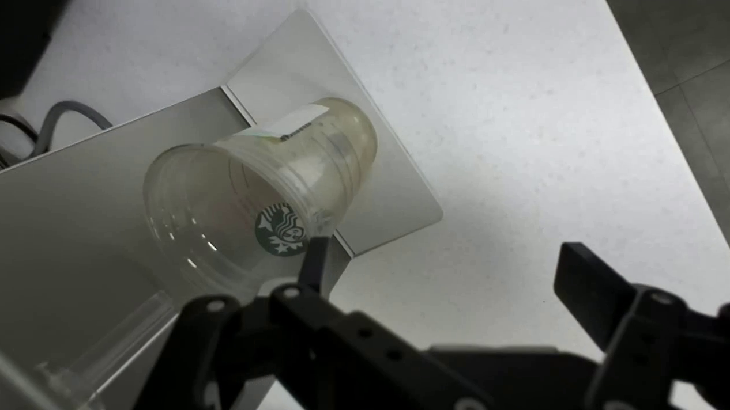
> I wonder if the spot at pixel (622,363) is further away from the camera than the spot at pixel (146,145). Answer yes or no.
No.
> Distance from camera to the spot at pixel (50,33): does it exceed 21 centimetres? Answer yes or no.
Yes.
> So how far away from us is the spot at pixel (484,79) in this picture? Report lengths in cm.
28.1 centimetres.
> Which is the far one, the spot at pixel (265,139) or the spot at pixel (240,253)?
The spot at pixel (240,253).
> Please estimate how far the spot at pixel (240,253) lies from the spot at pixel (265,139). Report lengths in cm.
8.2 centimetres.
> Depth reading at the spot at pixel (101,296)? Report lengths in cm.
20.3 centimetres.
